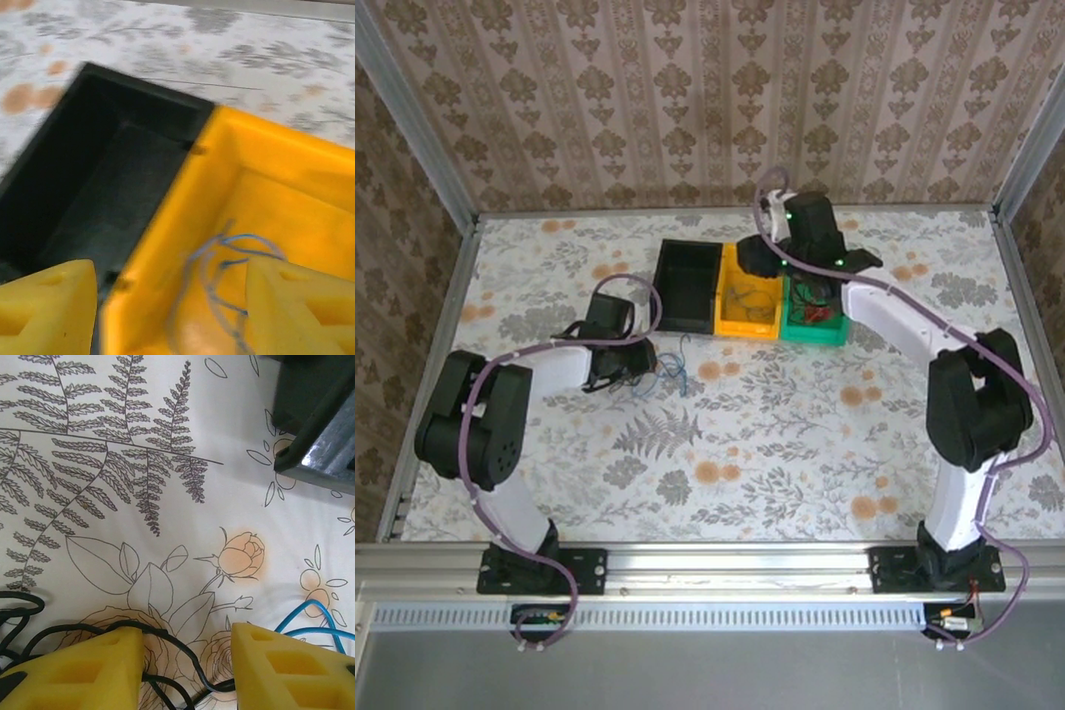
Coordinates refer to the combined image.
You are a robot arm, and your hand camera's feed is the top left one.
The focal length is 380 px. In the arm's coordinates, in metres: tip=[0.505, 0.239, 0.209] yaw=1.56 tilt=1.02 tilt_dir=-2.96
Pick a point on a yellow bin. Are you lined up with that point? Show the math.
Yellow bin: pixel (320, 185)
Where the gripper would land, going straight down: (254, 330)
Error right in the image ≈ 0.056 m
Error up in the image ≈ 0.080 m
Image right, in the arm's axes = (cos(yaw), sin(yaw)) = (cos(1.56), sin(1.56)) = (0.011, 1.000)
Image up, in the arm's axes = (-sin(yaw), cos(yaw)) = (-1.000, 0.011)
Move = error right × image right + error up × image up = 0.056 × (0.011, 1.000) + 0.080 × (-1.000, 0.011) = (-0.079, 0.057) m
Goal = tip + move = (0.505, 0.239) + (-0.079, 0.057) = (0.426, 0.296) m
Distance to move = √((-0.079)² + 0.057²) = 0.097 m
Lined up (within 0.02 m)? 0.097 ≥ 0.02, so no
